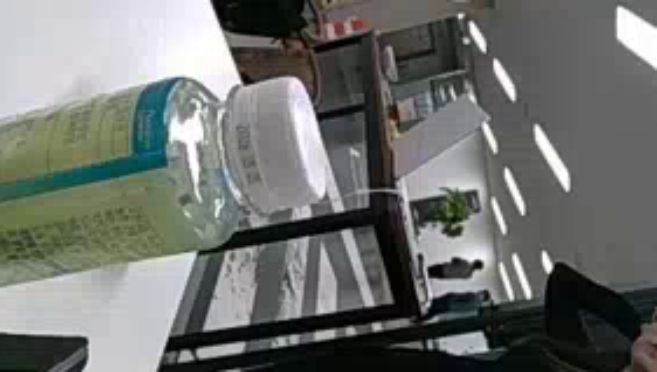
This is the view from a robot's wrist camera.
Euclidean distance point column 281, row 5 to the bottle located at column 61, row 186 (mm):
1708
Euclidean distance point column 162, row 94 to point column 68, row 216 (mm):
47
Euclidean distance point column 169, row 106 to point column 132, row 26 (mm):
330
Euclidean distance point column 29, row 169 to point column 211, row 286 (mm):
2144
